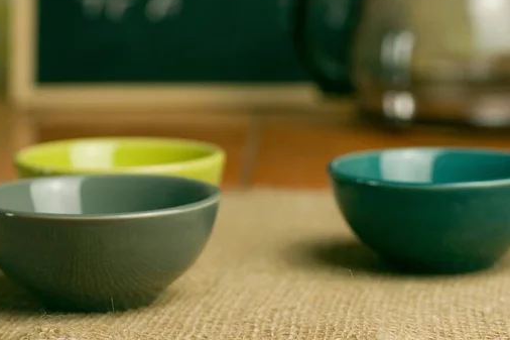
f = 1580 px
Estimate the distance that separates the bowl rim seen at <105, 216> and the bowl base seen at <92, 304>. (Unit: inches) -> Approximately 1.9 inches.
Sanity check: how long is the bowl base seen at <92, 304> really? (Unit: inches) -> It measures roughly 2.1 inches.
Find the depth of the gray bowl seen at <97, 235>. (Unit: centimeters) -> 70.5 centimeters from the camera.
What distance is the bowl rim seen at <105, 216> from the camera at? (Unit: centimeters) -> Around 70.4 centimeters.
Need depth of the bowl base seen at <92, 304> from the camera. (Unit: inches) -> About 28.7 inches.
